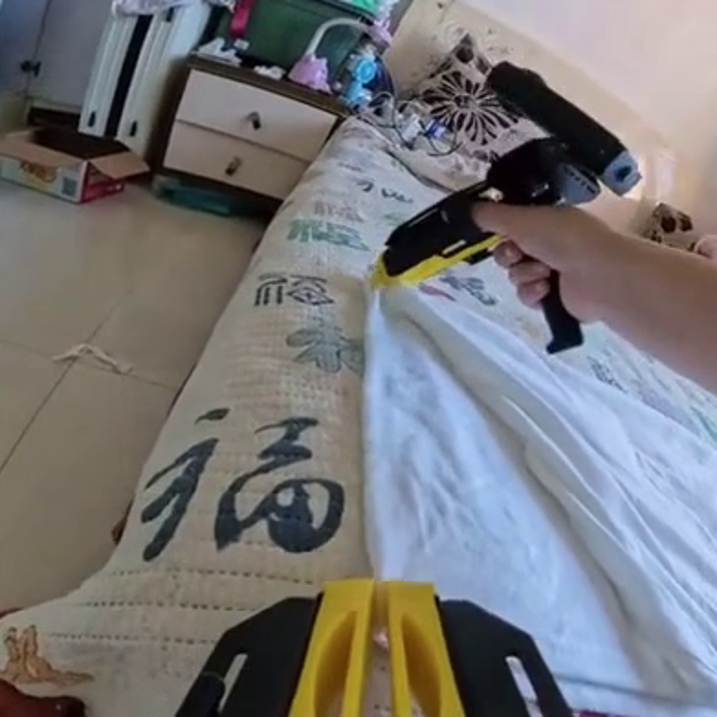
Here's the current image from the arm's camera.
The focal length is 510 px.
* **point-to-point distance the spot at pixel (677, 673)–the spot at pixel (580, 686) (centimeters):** 11
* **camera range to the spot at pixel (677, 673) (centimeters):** 24
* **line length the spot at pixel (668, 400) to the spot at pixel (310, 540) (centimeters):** 77
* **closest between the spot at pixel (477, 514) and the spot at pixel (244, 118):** spot at pixel (477, 514)
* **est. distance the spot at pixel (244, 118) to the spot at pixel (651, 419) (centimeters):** 170
